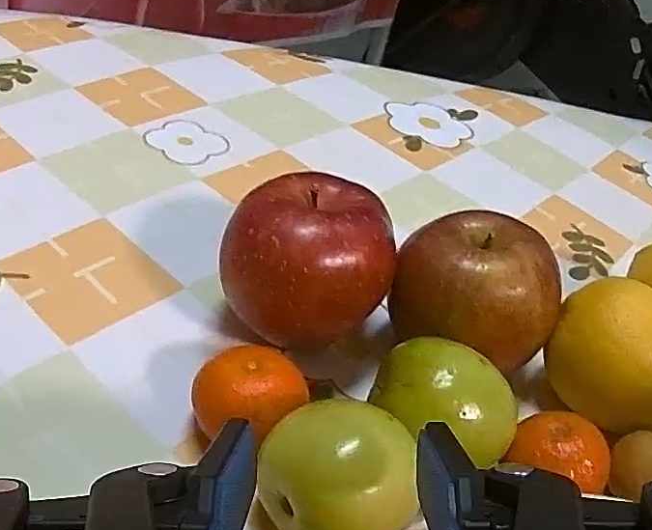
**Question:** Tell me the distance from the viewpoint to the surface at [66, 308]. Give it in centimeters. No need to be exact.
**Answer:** 26

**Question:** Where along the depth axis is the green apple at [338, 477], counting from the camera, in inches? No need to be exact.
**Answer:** 7

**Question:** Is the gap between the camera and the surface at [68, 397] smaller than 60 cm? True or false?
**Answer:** true

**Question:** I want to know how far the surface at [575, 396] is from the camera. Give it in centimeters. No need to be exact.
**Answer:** 26

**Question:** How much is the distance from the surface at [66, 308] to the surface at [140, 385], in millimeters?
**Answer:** 46

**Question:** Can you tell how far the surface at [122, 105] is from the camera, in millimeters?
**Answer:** 380

